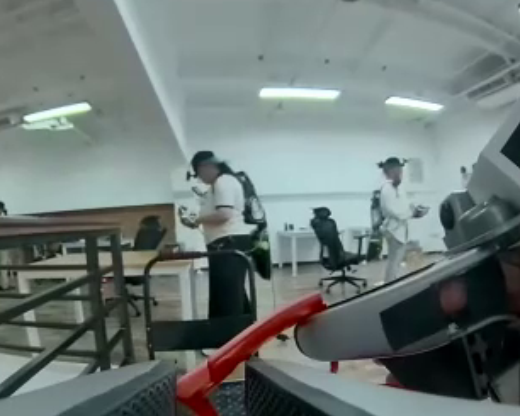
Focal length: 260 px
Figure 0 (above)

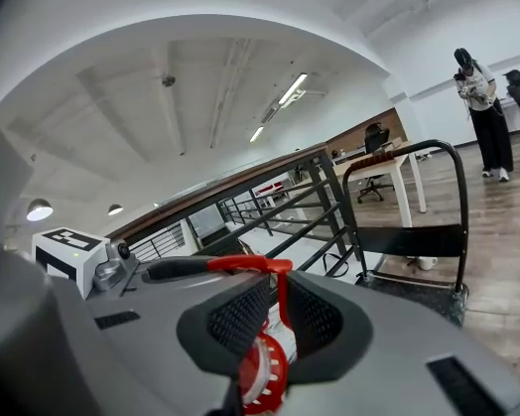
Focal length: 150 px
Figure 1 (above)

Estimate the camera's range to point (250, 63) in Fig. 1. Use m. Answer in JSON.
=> {"result_m": 2.36}
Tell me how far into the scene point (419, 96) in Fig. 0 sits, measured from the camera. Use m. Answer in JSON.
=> {"result_m": 4.56}
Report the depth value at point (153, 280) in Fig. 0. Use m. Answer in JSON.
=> {"result_m": 3.87}
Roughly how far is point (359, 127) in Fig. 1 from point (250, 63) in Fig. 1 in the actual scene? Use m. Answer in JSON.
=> {"result_m": 3.25}
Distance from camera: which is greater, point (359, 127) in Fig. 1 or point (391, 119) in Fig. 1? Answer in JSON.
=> {"result": "point (359, 127) in Fig. 1"}
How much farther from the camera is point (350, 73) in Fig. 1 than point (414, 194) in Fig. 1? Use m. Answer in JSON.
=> {"result_m": 1.22}
